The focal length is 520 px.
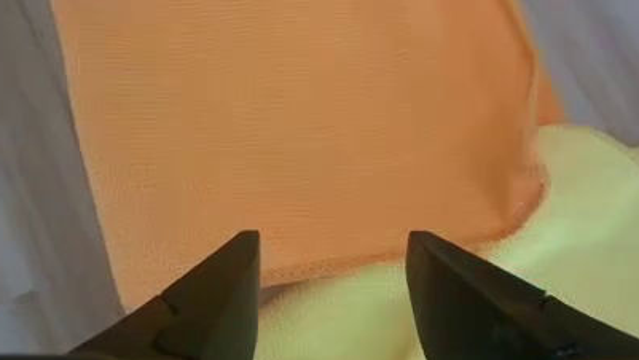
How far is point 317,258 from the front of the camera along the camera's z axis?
0.661ft

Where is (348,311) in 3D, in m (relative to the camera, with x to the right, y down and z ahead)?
(0.010, 0.049, 0.198)

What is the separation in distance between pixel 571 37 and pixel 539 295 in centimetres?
20.4

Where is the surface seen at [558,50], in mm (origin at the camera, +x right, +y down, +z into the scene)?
(109, -60, 241)

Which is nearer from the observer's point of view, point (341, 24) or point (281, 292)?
point (281, 292)

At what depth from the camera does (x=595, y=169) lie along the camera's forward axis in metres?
0.217

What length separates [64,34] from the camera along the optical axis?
0.634 ft

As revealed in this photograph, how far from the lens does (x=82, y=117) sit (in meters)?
0.190

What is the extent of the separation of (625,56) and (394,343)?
6.85 inches

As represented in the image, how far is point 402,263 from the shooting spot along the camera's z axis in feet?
0.669

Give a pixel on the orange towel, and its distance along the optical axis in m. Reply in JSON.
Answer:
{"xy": [284, 62], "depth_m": 0.211}

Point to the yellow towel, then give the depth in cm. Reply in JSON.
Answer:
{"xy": [603, 254], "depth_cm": 21.9}

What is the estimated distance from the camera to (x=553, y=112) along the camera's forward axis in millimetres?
233

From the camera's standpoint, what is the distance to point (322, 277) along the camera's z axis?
0.656ft

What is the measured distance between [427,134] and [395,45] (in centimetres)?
4.1

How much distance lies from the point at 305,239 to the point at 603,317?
124mm

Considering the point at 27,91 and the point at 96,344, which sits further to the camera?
the point at 27,91

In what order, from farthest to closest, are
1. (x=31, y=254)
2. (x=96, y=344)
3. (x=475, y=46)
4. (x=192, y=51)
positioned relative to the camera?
(x=475, y=46), (x=192, y=51), (x=31, y=254), (x=96, y=344)

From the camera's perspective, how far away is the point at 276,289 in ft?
0.645
